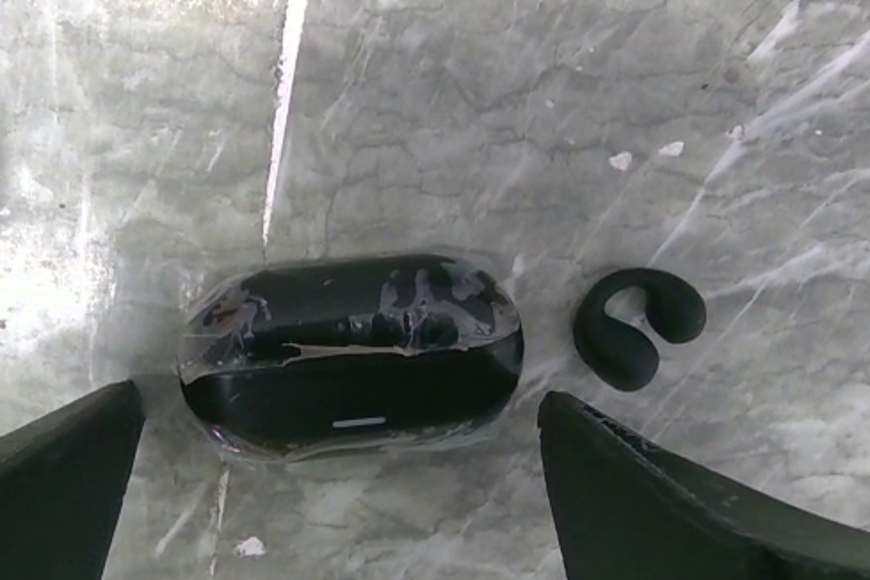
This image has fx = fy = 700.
length (the black pill-shaped charging case): 7 centimetres
the black pill-shaped charging case real width: 4 centimetres
estimated depth of the black pill-shaped charging case: 13 centimetres
